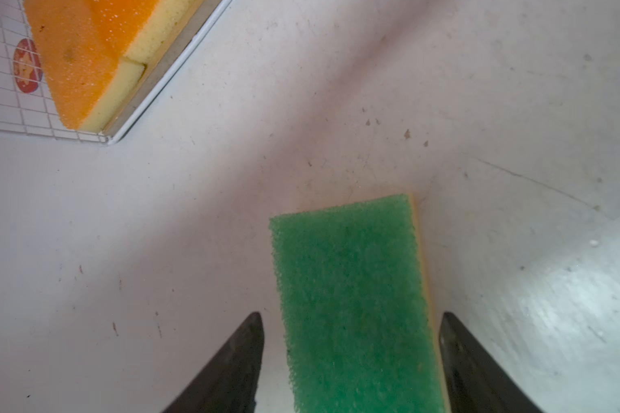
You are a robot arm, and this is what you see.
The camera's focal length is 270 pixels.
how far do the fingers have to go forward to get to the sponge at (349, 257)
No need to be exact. 3 centimetres or so.
